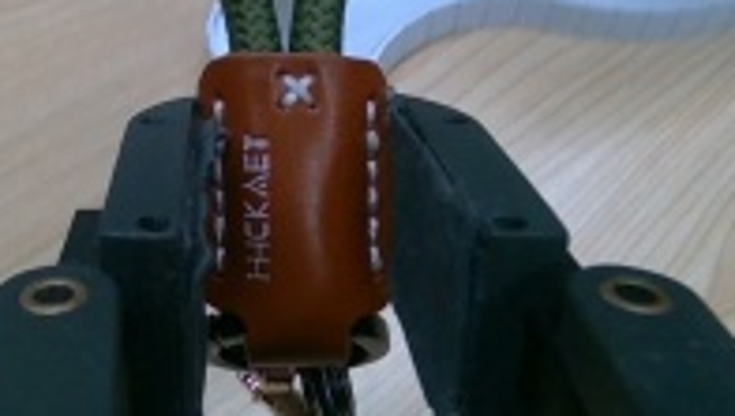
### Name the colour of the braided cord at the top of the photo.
Olive green

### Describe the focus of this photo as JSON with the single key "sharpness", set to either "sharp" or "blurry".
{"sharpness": "blurry"}

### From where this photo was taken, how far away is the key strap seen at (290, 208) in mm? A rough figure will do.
Around 99 millimeters.

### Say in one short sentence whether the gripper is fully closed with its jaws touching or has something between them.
The gripper's jaws are not touching; they are partly open around a leather item.

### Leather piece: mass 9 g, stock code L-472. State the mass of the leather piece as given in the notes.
9 g

